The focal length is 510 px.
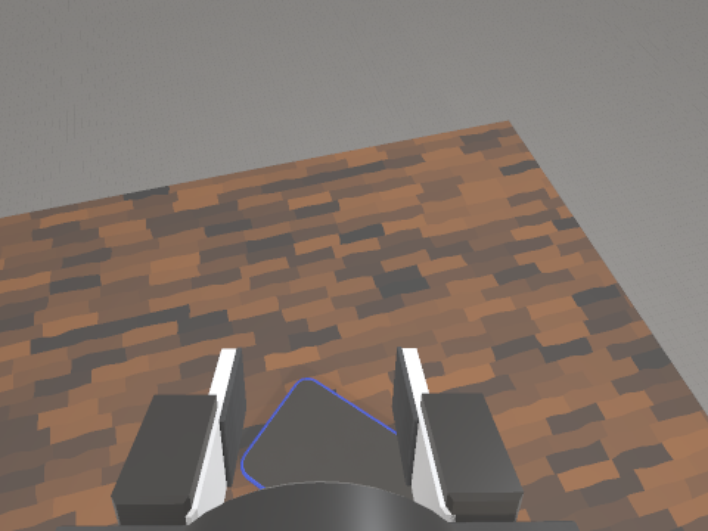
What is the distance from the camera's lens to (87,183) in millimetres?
1369

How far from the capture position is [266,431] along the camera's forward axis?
1.066 ft

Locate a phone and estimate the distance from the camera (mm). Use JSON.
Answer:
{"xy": [323, 444], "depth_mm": 322}

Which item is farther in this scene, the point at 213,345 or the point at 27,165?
the point at 27,165

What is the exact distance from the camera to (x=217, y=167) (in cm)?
142.3

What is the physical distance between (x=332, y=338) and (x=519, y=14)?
6.278 feet

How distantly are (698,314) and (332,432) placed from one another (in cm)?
122.7

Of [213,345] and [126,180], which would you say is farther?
[126,180]

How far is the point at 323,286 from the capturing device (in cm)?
39.5

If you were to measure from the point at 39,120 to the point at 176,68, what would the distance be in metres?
0.45

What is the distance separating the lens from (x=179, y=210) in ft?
1.41

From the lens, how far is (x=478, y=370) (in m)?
0.36

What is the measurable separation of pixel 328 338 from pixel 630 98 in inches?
65.94

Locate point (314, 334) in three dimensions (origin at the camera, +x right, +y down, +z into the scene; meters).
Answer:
(-0.029, 0.051, 0.373)

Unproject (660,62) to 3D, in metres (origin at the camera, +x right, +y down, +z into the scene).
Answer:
(1.030, -0.684, 1.767)

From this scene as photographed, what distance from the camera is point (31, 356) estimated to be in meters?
0.35

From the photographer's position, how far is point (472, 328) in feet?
1.25
